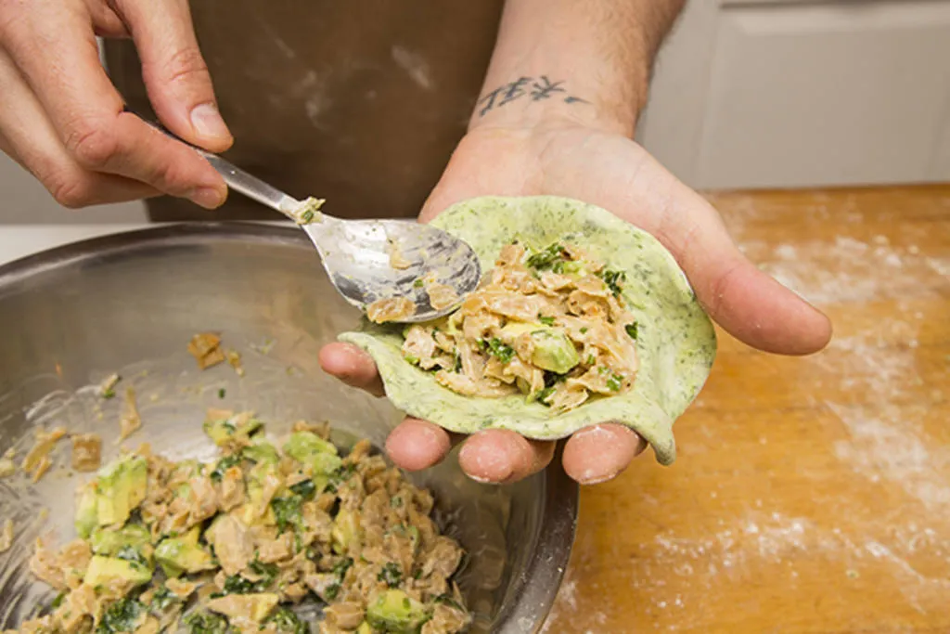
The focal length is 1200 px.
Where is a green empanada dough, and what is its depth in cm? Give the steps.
Position in the image: (647, 302)
Endpoints: (342, 335), (710, 327)
Apparent size = sqrt((710 - 342)**2 + (335 - 327)**2) = 368 px
Physical size ~ 13.7 cm
Depth = focal length * physical size / apparent size = 1200 * 13.7 / 368 = 44.7 cm
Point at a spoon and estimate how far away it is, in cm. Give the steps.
Position in the image: (371, 249)
Endpoints: (147, 121), (463, 294)
Apparent size = sqrt((463 - 147)**2 + (294 - 121)**2) = 360 px
Physical size ~ 13.7 cm
Depth = focal length * physical size / apparent size = 1200 * 13.7 / 360 = 45.7 cm
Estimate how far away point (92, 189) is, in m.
0.453
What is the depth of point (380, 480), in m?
0.505
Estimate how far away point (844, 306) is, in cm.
59.6
